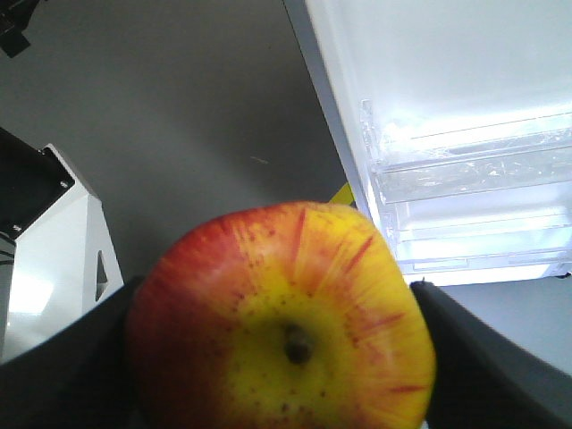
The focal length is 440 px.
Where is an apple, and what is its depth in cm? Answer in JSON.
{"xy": [281, 321], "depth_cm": 8.7}
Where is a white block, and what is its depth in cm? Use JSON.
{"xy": [54, 260], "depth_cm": 46.6}
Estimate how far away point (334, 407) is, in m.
0.084
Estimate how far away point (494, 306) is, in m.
1.019
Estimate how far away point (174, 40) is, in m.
1.730
